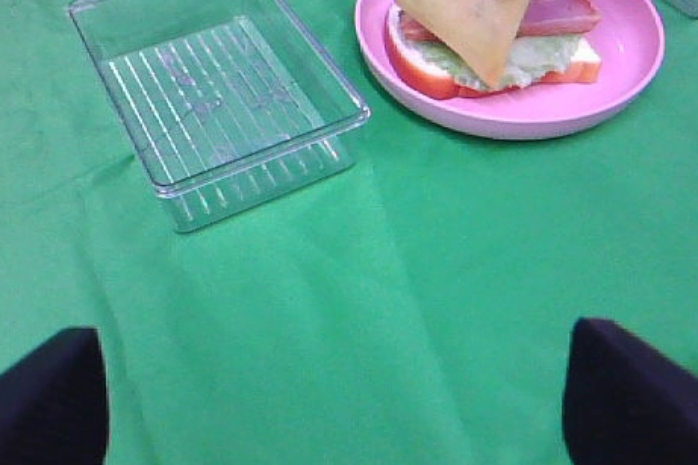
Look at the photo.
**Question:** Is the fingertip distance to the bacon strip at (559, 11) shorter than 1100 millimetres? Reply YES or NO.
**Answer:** YES

